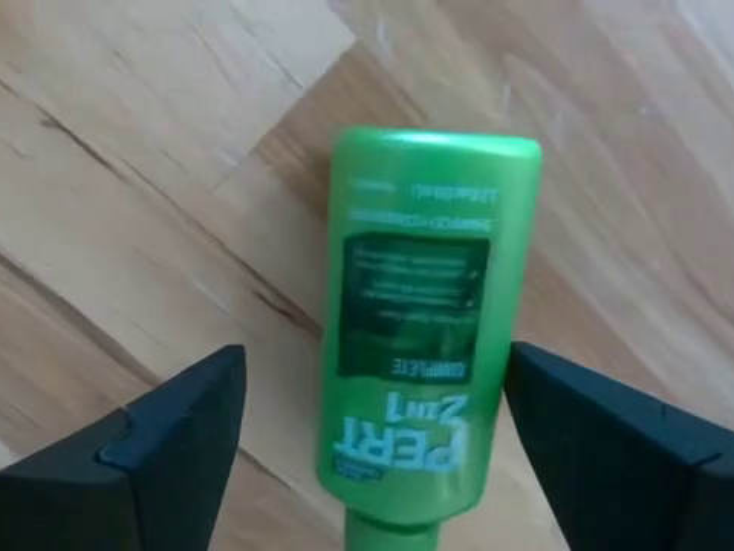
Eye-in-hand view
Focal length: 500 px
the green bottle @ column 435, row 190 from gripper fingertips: 41 mm
